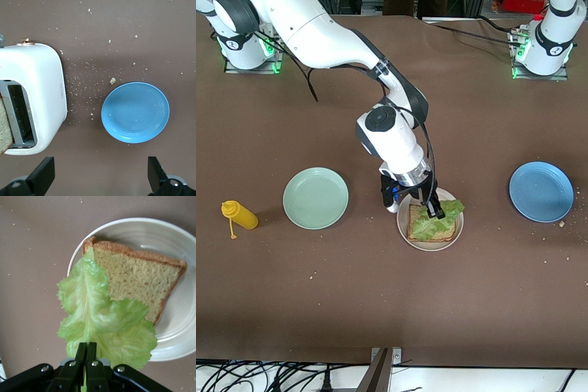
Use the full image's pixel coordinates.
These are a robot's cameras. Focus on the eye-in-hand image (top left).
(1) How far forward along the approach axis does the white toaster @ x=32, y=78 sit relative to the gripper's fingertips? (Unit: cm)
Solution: 12.7 centimetres
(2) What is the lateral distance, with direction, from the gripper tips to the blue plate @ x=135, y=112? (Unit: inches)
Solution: right: 3.1 inches
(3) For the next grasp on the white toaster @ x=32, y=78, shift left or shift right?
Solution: left
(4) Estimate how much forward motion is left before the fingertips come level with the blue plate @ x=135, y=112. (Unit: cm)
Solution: 31.2 centimetres
